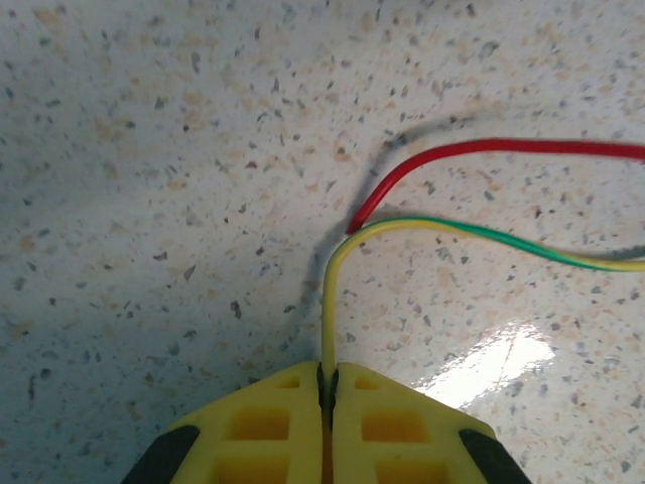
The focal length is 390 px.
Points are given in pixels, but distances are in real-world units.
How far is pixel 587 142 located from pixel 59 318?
14.4cm

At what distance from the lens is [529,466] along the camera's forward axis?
10.3 cm

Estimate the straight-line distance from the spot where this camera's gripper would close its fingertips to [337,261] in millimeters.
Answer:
30

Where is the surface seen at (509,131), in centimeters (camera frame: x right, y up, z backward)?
(5.2, 3.1, -10.8)

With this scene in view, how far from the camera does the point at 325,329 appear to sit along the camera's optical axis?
9.3 cm

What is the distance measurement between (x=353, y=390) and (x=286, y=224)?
42 mm

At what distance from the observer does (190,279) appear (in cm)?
9.4

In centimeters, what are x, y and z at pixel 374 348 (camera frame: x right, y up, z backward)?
(1.3, -2.7, -9.9)

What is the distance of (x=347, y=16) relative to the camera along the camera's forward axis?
0.103 metres

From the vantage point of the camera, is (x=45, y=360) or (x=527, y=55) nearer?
(x=45, y=360)

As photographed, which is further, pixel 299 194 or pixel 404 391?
pixel 299 194

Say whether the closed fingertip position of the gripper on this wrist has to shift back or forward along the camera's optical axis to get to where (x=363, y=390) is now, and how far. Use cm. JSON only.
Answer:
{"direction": "back", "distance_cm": 1.7}

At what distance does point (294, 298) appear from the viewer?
0.097 metres

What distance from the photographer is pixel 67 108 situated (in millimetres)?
92

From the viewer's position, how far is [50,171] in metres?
0.090

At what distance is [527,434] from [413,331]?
0.042 m

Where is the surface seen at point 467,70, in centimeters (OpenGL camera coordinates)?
(4.0, 4.7, -10.8)

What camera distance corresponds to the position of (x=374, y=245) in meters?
0.101

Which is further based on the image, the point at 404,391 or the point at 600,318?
the point at 600,318

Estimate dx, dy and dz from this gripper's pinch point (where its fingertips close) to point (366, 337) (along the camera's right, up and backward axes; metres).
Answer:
(0.010, 0.010, -0.006)

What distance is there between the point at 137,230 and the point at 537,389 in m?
0.111

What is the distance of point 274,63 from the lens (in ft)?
0.327

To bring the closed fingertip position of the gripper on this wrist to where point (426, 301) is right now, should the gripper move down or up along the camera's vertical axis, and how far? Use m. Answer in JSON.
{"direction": "up", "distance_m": 0.019}

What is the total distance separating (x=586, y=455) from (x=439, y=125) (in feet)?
0.322

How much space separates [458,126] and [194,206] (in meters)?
0.073
